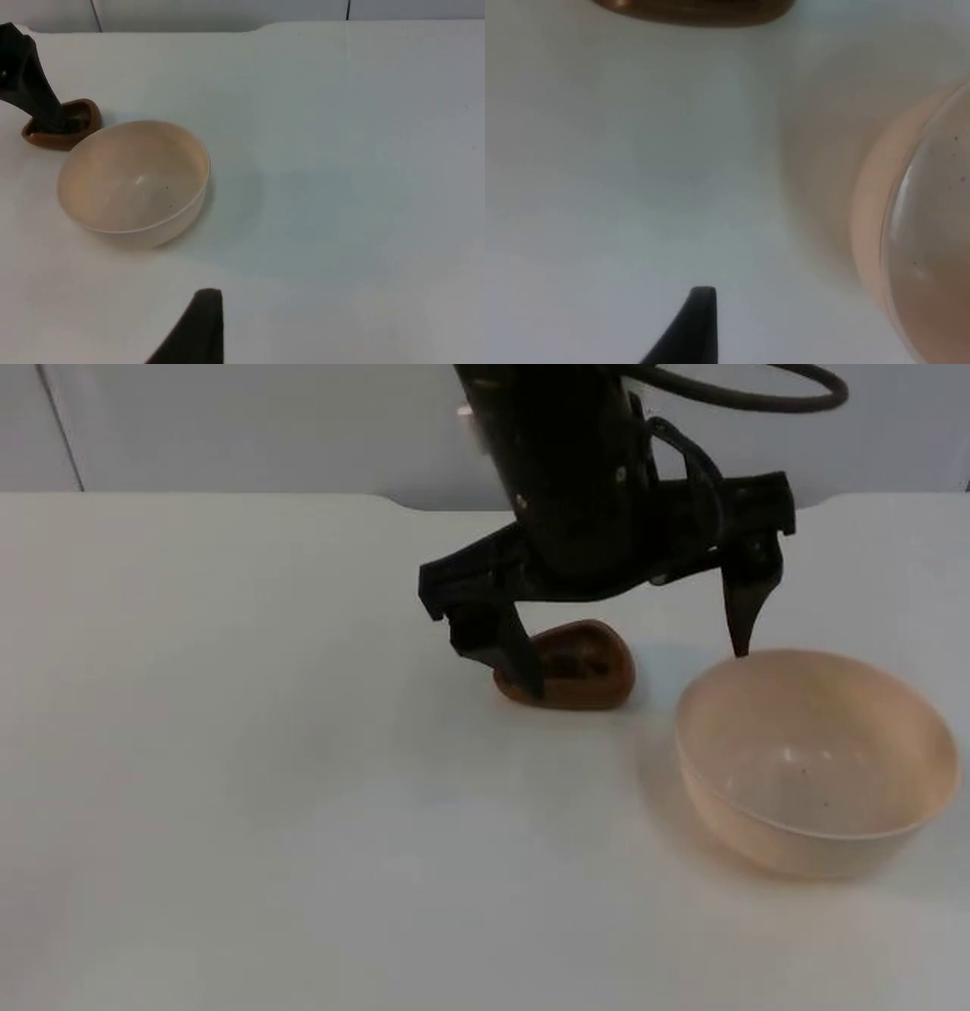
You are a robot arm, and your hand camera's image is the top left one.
Ignore everything else; how wide is the bowl at (152, 231), in millimeters? Format: JSON

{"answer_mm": 144}

Say the depth of the bowl at (152, 231). (in millimeters) Format: JSON

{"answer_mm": 406}

what is distance of the cup at (72, 122) to the camera
(in millimeters) Format: JSON

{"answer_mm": 570}

